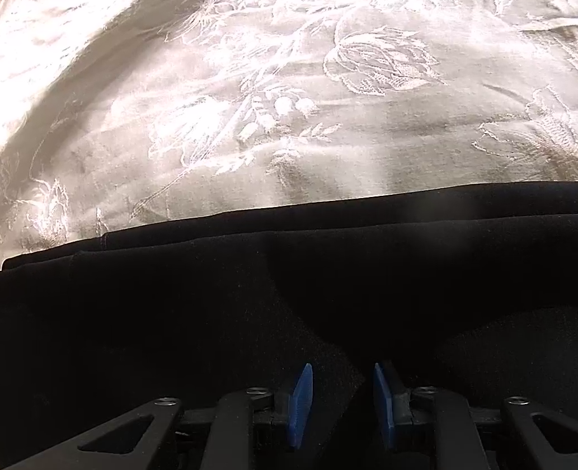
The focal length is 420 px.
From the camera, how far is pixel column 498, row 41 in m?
0.176 m.
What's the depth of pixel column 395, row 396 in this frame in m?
The camera is 0.098 m from pixel column 395, row 396.
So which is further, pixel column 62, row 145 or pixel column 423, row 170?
I think pixel column 62, row 145.
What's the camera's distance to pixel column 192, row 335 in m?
The camera is 0.153 m from pixel column 192, row 335.
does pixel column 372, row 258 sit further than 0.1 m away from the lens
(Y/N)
Y
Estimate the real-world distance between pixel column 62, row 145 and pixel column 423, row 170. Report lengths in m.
It's about 0.253 m.
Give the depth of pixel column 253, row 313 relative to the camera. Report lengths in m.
Maybe 0.146 m.
